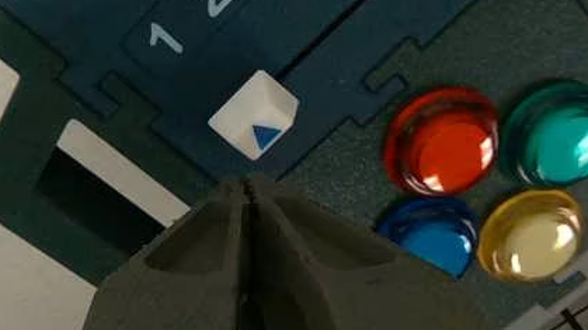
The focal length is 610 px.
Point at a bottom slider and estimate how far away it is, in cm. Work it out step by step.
Location: (254, 115)
Endpoints: (229, 145), (284, 88)
Size in the image = √((284 - 229)² + (145 - 88)²) = 79 px
Actual size ≈ 1.9 cm
Depth = focal length × actual size / size in the image = 610 × 1.9 / 79 = 14.7 cm
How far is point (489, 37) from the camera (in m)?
0.157
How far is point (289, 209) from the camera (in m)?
0.113
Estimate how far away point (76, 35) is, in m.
0.143
